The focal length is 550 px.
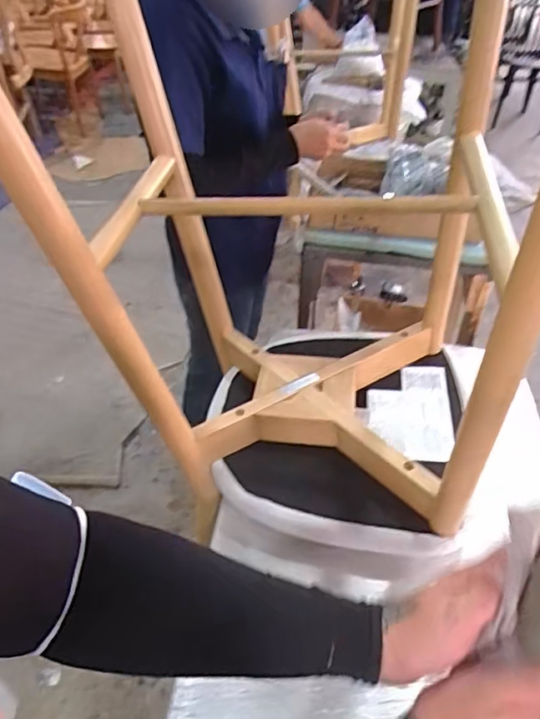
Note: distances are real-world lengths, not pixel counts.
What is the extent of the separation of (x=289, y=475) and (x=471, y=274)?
59.6 centimetres

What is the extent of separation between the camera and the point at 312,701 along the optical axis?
62.8 cm

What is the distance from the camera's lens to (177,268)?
46.83 inches

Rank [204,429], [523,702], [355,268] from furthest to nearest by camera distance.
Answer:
[355,268]
[204,429]
[523,702]

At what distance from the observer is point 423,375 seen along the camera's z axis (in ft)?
3.076

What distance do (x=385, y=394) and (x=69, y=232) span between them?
560 millimetres

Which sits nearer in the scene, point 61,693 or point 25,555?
point 25,555

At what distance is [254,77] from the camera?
3.286 ft

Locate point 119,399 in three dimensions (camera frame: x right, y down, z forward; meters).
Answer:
(-0.513, 0.137, 1.935)

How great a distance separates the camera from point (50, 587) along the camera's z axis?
1.146 ft

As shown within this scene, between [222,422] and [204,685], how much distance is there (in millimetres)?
324

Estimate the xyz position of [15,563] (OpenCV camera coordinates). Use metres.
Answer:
(-0.151, 0.122, 0.340)

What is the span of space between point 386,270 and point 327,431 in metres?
1.873

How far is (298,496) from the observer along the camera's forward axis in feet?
2.497

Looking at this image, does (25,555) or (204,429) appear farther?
(204,429)

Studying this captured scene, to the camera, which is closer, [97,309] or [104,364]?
[97,309]

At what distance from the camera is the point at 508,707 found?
12.71 inches

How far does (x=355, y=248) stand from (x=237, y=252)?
0.854 feet

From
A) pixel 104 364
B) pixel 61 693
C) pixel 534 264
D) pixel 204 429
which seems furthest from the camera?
pixel 104 364

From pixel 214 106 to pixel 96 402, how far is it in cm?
121.9

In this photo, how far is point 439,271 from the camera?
0.866 m

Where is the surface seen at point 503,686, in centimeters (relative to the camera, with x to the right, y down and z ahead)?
(14.2, 19.8, 33.0)

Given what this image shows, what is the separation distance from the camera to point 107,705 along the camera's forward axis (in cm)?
124.8
